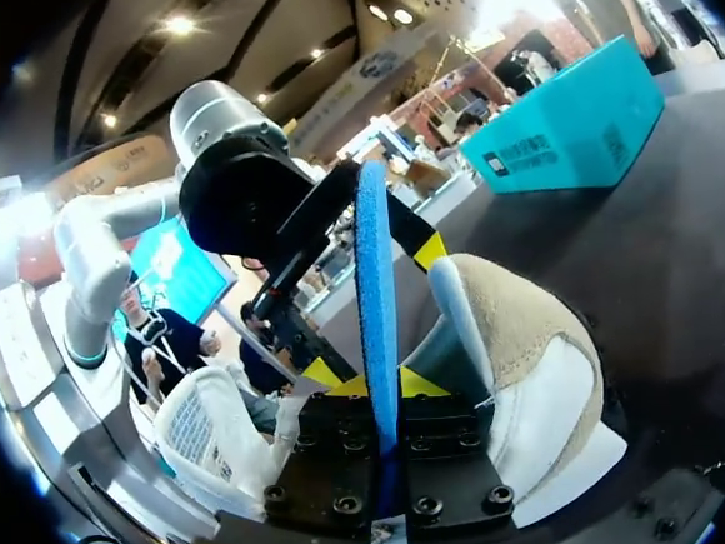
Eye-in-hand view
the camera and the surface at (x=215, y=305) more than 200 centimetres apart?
no

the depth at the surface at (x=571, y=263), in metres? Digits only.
0.185

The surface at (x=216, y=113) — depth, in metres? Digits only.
0.183

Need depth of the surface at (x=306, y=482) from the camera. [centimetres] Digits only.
5.2

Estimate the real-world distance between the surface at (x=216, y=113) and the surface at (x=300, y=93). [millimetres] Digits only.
6974

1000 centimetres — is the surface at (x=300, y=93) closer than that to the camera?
yes

